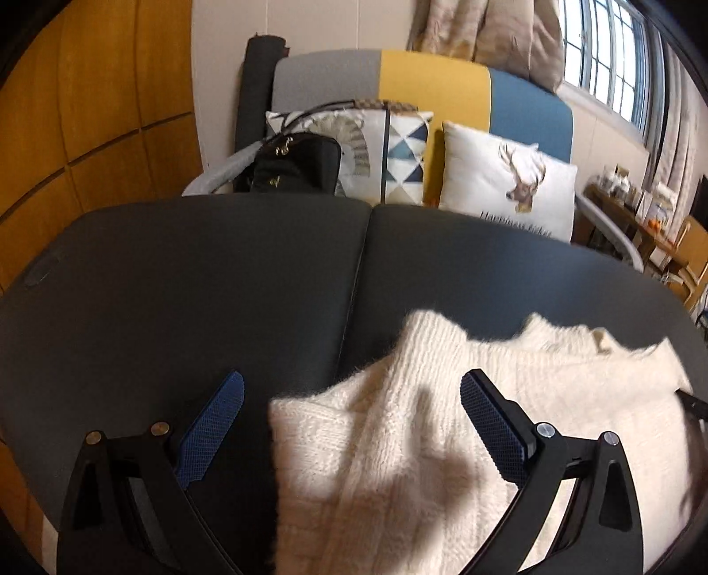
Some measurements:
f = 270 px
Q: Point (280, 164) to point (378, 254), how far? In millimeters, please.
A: 540 mm
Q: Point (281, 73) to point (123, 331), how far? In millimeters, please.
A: 965 mm
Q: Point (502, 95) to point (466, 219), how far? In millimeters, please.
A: 698 mm
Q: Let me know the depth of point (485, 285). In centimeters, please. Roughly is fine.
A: 27 cm
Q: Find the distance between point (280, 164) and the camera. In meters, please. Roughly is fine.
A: 0.67 m
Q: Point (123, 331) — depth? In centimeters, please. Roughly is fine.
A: 20 cm
